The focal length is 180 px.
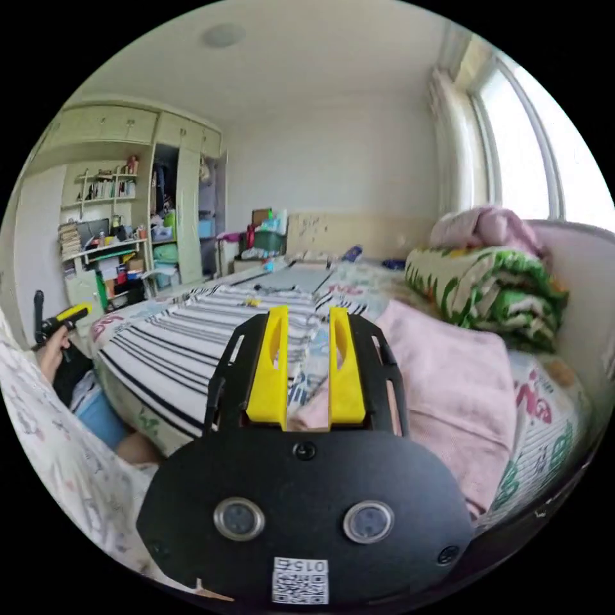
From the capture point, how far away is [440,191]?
66.74 inches

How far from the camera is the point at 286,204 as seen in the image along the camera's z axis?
2477 millimetres

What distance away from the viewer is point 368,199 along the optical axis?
6.934ft

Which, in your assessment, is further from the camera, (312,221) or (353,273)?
(312,221)

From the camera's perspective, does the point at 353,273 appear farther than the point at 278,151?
No

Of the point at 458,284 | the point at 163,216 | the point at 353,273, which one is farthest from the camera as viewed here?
the point at 163,216

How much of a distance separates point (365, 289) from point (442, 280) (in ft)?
1.315

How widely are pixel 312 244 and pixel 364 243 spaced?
2.444 feet

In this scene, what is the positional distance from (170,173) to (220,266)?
1.837 metres

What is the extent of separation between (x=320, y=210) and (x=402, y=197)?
116.7 centimetres

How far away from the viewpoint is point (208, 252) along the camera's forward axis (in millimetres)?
2976

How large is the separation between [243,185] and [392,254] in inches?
104.48

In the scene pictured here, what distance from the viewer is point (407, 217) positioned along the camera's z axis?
200.8cm

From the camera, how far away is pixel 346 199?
2.206 m

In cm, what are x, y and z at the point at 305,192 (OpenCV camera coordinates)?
(0.4, -176.1, 233.8)

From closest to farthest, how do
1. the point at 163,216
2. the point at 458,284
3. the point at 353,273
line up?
the point at 458,284, the point at 353,273, the point at 163,216

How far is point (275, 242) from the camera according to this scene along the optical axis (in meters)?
2.449

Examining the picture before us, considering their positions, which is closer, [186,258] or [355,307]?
[355,307]

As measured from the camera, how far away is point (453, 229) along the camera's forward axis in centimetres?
75.9

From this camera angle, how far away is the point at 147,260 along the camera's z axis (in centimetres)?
175.9

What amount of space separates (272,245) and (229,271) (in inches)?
32.42

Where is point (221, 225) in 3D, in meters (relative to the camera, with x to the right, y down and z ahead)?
(-1.544, -1.580, 2.896)

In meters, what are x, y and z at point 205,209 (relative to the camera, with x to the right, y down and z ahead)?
(-1.824, -1.883, 2.712)
